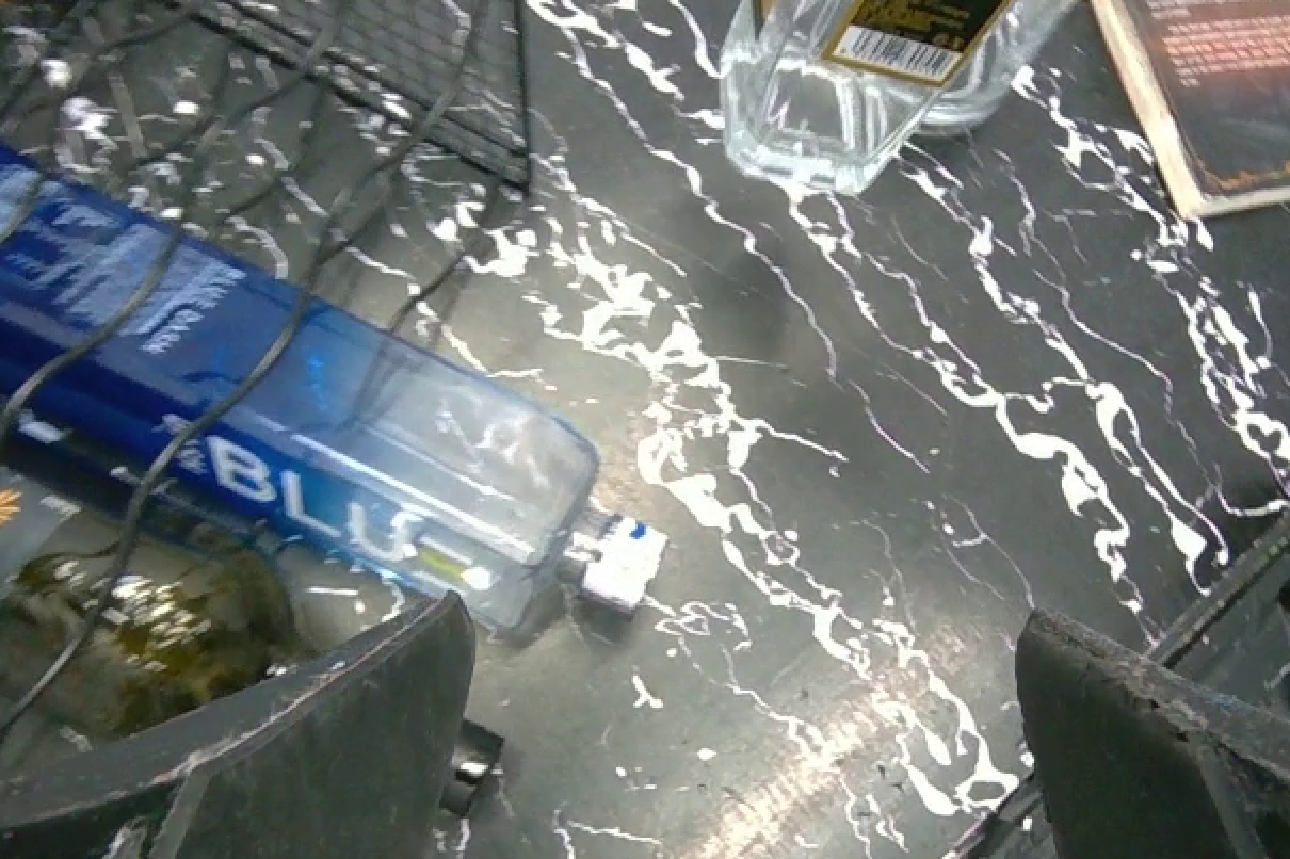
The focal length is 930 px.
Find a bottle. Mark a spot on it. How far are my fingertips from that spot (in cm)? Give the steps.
Where the fingertips would meet: at (736, 615), depth ≈ 14.9 cm
Bottle: at (406, 465), depth ≈ 29.7 cm
Forward = object depth - fingertip depth = 29.7 - 14.9 = 14.8 cm
Right of the fingertips ≈ -10.9 cm
Down from the fingertips ≈ -3.1 cm
Total distance = sqrt(forward^2 + right^2 + down^2) = sqrt(14.8^2 + (-10.9)^2 + (-3.1)^2) = 18.6 cm
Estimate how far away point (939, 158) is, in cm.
46.0
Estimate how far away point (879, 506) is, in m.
0.41
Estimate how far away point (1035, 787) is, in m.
0.40
